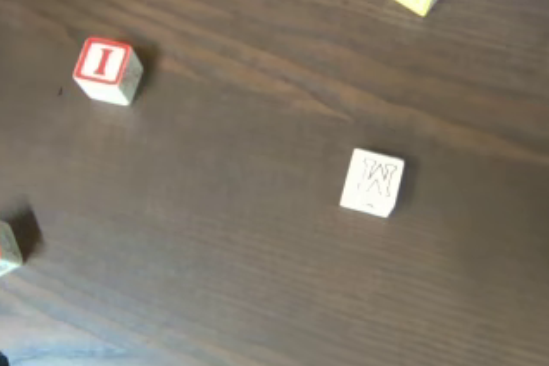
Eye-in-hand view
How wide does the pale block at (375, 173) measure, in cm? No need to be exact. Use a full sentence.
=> The physical width of the pale block at (375, 173) comes out to 3 cm.
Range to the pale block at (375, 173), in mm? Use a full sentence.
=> The range from the camera to the pale block at (375, 173) is 325 mm.
